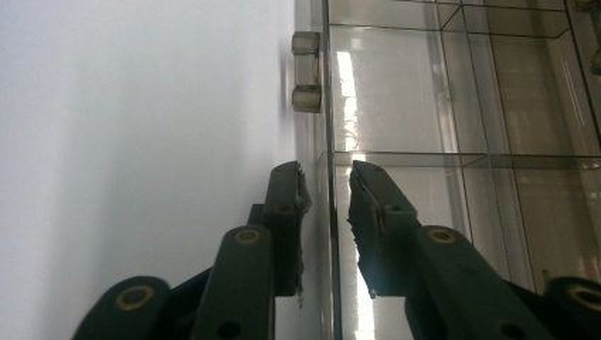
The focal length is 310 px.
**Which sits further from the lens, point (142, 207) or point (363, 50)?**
Point (363, 50)

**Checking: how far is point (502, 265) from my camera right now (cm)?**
Approx. 12.7 cm

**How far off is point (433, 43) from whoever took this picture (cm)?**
Approx. 15.7 cm

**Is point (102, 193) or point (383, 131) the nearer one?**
Point (102, 193)

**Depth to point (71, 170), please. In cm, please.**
Approx. 12.2 cm

